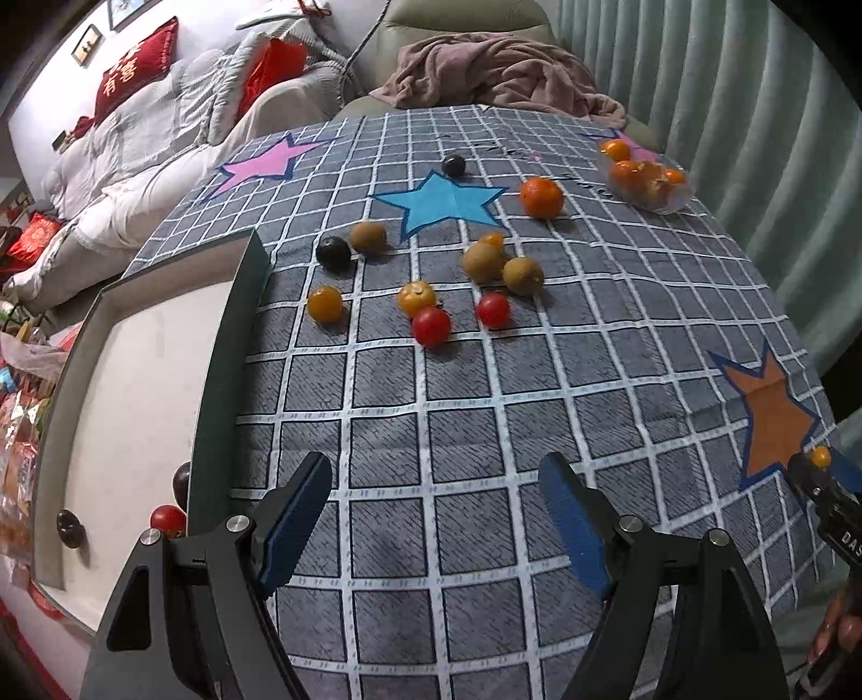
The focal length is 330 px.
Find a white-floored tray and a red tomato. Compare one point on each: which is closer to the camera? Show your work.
White-floored tray: at (175, 314), depth ~ 21.2 cm
Red tomato: at (432, 327), depth ~ 17.6 cm
Comparison: 17.6 < 21.2
Closer to the camera: red tomato
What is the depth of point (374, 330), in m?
0.195
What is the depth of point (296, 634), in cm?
10.6
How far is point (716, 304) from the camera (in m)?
0.206
